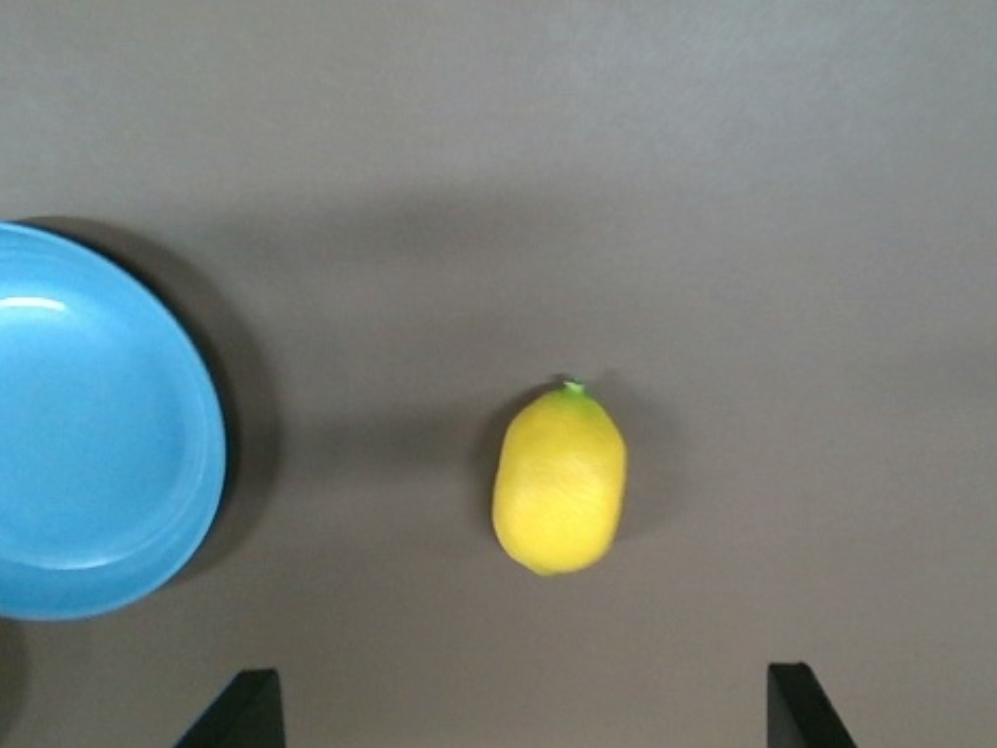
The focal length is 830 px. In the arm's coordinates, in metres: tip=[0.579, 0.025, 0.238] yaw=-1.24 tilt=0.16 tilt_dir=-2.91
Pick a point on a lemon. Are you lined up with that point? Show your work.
Lemon: at (564, 457)
Going straight down, the gripper lands at: (560, 364)
Offset right in the picture: about 0.003 m
Offset up in the picture: about -0.026 m
Picture right, in the arm's axes = (cos(yaw), sin(yaw)) = (cos(-1.24), sin(-1.24)) = (0.325, -0.946)
Picture up, in the arm's axes = (-sin(yaw), cos(yaw)) = (0.946, 0.325)
Move = offset right * picture right + offset up * picture up = 0.003 * (0.325, -0.946) + (-0.026) * (0.946, 0.325) = (-0.024, -0.011) m
Goal = tip + move = (0.579, 0.025) + (-0.024, -0.011) = (0.555, 0.014) m
Distance to move = sqrt((-0.024)^2 + (-0.011)^2) = 0.026 m
Lined up (within 0.02 m)? 0.026 >= 0.02, so no
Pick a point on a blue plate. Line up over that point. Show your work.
Blue plate: at (62, 438)
Going straight down, the gripper lands at: (560, 364)
Offset right in the picture: about -0.246 m
Offset up in the picture: about -0.031 m
Picture right, in the arm's axes = (cos(yaw), sin(yaw)) = (cos(-1.24), sin(-1.24)) = (0.325, -0.946)
Picture up, in the arm's axes = (-sin(yaw), cos(yaw)) = (0.946, 0.325)
Move = offset right * picture right + offset up * picture up = -0.246 * (0.325, -0.946) + (-0.031) * (0.946, 0.325) = (-0.109, 0.223) m
Goal = tip + move = (0.579, 0.025) + (-0.109, 0.223) = (0.470, 0.248) m
Distance to move = sqrt((-0.109)^2 + 0.223^2) = 0.248 m
Lined up already (within 0.02 m)? 0.248 >= 0.02, so no
